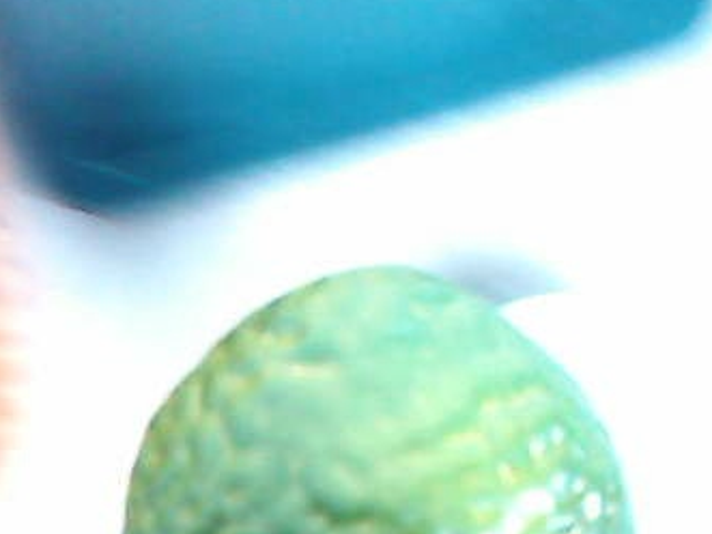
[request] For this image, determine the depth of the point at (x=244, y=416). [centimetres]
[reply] Approximately 8 cm.
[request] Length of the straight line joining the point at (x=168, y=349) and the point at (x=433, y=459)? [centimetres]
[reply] I get 22 cm.
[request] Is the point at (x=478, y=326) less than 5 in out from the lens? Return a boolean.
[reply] true
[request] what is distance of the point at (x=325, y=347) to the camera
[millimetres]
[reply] About 84 mm from the camera.
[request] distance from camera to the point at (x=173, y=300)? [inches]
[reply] Approximately 12 in.
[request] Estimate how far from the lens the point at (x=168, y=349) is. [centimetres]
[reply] Close to 29 cm.
